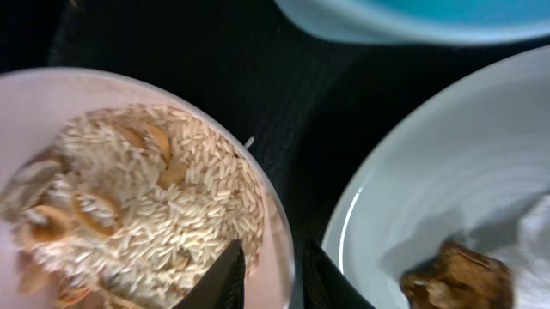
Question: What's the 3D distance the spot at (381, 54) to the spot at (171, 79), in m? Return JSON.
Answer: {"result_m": 0.088}

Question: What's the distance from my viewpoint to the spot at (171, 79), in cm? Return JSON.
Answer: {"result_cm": 11.7}

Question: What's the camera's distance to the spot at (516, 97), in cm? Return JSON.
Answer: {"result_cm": 11.6}

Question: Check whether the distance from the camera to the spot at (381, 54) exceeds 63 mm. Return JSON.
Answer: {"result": true}

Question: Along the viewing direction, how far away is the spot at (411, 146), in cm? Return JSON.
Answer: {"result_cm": 12.1}

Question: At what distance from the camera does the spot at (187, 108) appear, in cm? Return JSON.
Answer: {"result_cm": 11.0}

